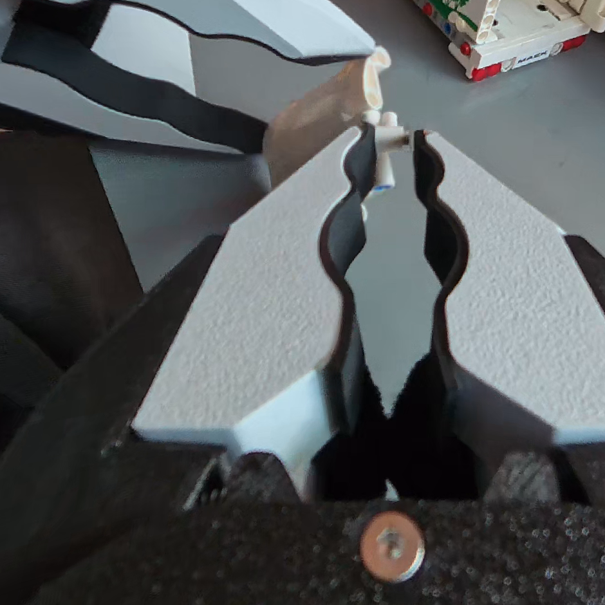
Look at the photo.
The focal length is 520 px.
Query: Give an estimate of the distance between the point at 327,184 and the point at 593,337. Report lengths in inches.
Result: Around 2.3 inches.
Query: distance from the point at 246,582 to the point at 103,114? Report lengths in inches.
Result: About 6.1 inches.
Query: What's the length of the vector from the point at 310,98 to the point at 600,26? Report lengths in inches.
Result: Roughly 6.2 inches in a straight line.
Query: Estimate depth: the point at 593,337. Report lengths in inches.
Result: Estimated at 2.8 inches.
